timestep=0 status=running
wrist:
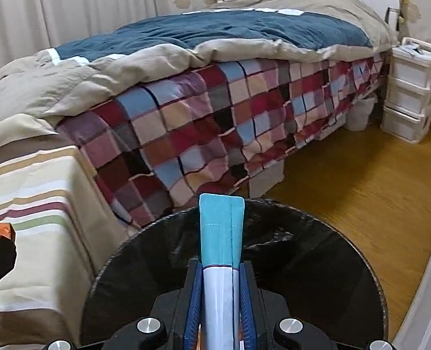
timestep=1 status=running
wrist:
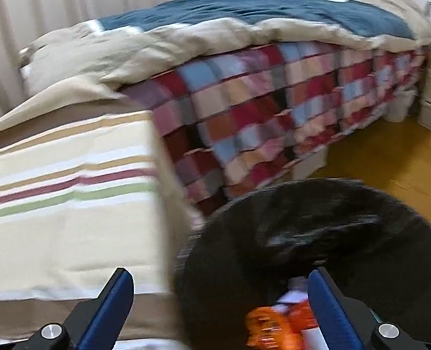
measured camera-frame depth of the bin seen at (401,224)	0.262 metres.
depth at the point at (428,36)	1.114 metres.
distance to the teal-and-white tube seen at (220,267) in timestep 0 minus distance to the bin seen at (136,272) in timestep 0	-0.177 metres.
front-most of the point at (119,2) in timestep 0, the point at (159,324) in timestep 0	The point at (159,324) in timestep 0.
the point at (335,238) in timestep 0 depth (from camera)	0.275 metres.
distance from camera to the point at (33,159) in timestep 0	0.337 metres.
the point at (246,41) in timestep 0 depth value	0.680 metres.
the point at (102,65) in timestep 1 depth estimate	0.440 metres.
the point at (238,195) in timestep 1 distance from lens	0.711 metres.
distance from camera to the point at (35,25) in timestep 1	1.492 metres.
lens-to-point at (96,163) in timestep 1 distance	0.262 metres.
